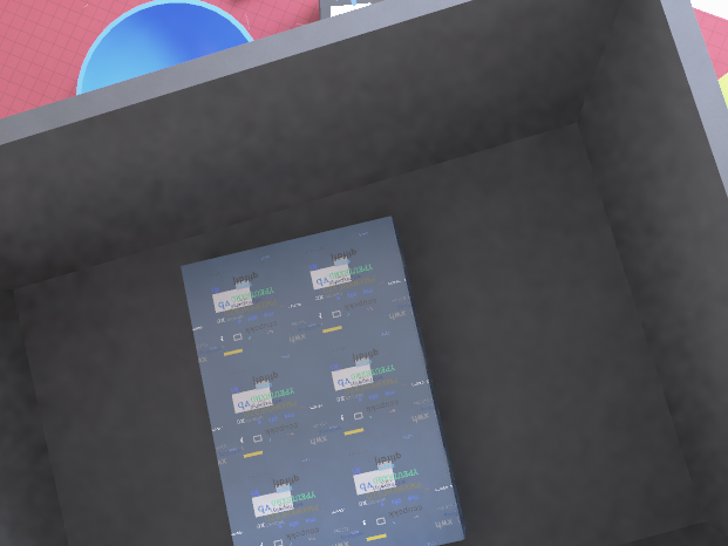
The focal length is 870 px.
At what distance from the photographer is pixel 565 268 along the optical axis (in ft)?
1.664

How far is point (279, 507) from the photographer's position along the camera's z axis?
18.86 inches

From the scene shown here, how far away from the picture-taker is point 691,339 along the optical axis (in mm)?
393

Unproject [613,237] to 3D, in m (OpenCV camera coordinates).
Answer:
(0.146, -0.021, 0.505)

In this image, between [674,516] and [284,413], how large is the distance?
8.91 inches

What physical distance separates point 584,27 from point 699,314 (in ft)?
0.432

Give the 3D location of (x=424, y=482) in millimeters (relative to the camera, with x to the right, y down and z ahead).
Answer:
(33, 113, 470)

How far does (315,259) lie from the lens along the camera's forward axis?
0.492m

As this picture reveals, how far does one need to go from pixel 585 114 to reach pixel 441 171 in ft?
0.301

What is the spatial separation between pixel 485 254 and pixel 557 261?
42 millimetres

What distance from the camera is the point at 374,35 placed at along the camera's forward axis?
0.317 metres

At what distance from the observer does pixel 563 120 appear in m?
0.502

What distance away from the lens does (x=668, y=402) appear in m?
0.485

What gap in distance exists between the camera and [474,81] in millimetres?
395

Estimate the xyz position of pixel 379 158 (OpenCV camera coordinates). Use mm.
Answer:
(8, -63, 479)

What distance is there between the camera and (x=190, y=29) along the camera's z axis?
0.539 meters

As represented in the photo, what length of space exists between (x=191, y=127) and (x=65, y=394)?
0.250 metres
